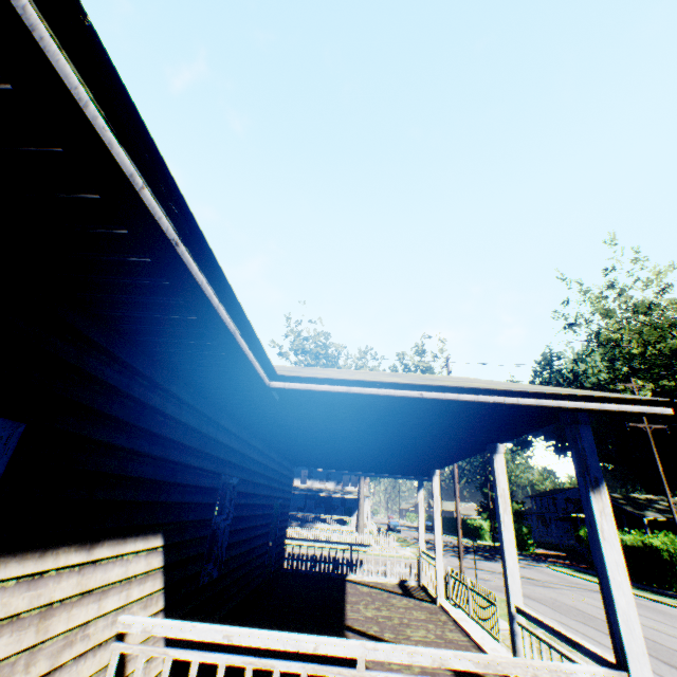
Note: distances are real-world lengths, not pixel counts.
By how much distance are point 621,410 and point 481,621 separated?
10.8 m

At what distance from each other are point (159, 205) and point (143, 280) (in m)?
0.89

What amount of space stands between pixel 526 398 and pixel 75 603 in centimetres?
455

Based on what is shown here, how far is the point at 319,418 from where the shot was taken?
557cm

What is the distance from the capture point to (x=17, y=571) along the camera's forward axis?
228 centimetres

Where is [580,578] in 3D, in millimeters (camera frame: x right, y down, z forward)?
(16825, 16678, 23562)

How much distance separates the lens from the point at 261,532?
8.81 meters

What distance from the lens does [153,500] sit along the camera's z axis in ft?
12.6

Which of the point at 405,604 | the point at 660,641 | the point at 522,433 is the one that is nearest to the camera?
the point at 522,433

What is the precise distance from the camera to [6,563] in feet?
7.25

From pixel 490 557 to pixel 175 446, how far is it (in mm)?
35927

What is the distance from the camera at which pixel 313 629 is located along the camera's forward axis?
21.9 feet

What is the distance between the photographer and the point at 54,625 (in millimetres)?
2604

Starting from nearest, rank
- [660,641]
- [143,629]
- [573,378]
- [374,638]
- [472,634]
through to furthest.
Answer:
[143,629] < [374,638] < [472,634] < [660,641] < [573,378]

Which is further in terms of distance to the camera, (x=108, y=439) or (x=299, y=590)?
(x=299, y=590)

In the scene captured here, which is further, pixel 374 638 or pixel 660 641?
pixel 660 641

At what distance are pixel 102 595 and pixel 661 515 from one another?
44.6 meters

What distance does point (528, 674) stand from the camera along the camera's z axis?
3.10m

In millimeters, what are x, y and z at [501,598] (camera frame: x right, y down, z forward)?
(7257, 11532, 15031)

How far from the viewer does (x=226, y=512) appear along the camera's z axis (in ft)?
21.1

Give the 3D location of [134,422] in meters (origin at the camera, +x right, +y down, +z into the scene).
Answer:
(-2.06, 0.85, 3.42)

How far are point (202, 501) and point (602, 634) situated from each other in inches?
582

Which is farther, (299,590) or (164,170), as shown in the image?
(299,590)
